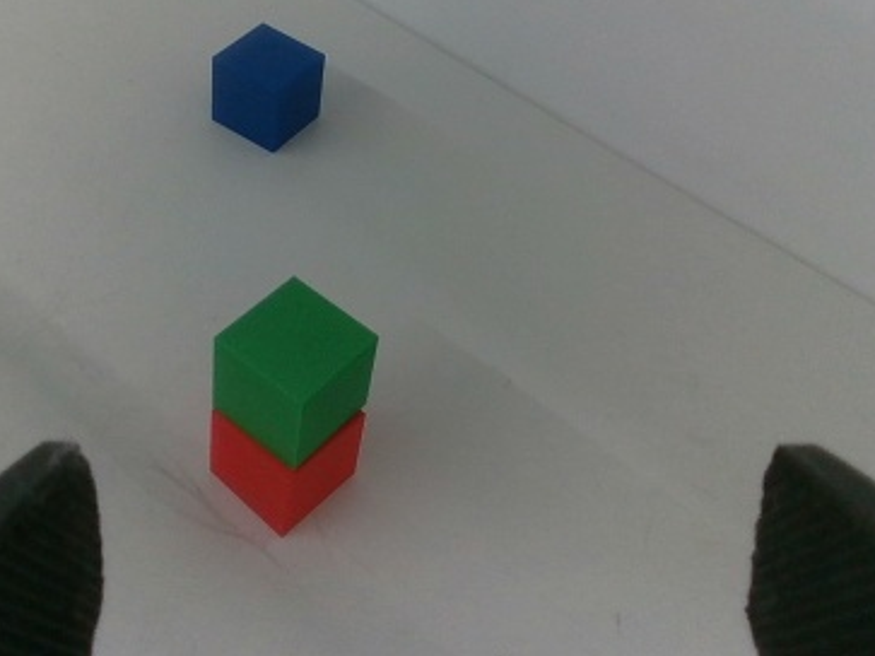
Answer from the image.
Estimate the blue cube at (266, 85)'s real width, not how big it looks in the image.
Just about 8.1 cm.
